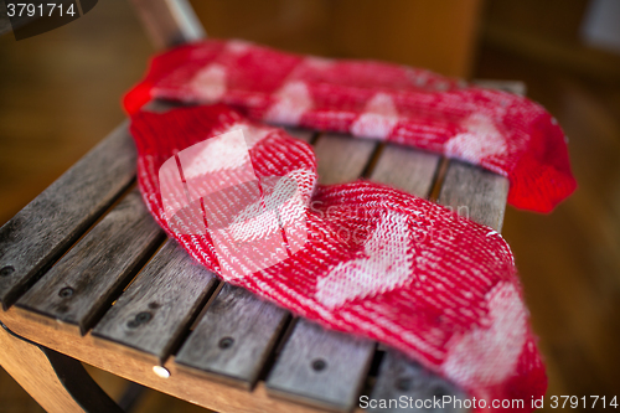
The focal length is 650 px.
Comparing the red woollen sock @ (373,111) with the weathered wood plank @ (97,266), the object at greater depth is the red woollen sock.
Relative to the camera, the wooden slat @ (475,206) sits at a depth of 462 millimetres.
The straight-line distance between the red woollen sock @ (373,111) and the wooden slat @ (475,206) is 125 millimetres.
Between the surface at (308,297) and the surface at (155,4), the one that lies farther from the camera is the surface at (155,4).
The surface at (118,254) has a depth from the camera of 431 millimetres.
